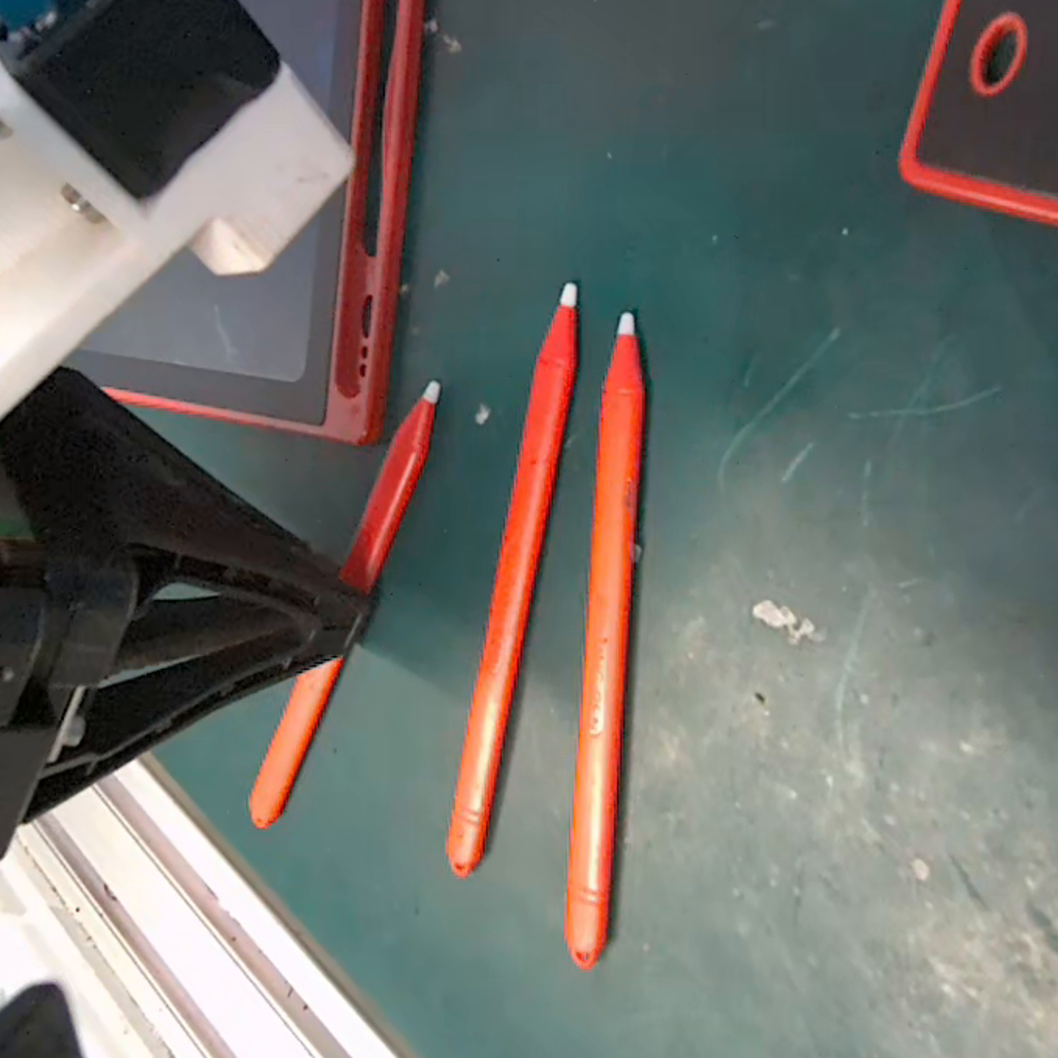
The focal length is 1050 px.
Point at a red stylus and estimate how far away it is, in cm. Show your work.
Pixel: (552, 390)
Opposite edges: (459, 873), (571, 284)
Apparent size = √((571 − 459)² + (873 − 284)²) = 600 px
Actual size ≈ 11.9 cm
Distance = focal length × actual size ÷ apparent size = 1050 × 11.9 ÷ 600 = 20.8 cm
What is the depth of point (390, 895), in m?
0.242
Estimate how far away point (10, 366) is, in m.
0.151
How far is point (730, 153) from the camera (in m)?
0.193
